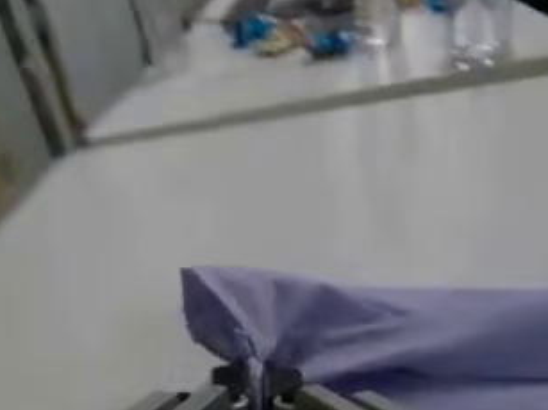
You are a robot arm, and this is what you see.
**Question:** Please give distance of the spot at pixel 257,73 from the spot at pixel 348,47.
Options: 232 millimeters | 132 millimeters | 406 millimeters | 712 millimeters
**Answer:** 132 millimeters

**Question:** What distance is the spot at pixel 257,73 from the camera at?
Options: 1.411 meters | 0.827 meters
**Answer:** 0.827 meters

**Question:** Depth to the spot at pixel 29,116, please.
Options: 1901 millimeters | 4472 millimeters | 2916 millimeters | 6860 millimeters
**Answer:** 1901 millimeters

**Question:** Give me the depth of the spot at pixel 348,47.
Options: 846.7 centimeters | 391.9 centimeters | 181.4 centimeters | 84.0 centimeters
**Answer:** 84.0 centimeters

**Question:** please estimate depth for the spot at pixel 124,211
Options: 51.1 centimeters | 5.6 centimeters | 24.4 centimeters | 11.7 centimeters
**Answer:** 51.1 centimeters

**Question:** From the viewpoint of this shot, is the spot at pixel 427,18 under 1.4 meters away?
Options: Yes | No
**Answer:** Yes

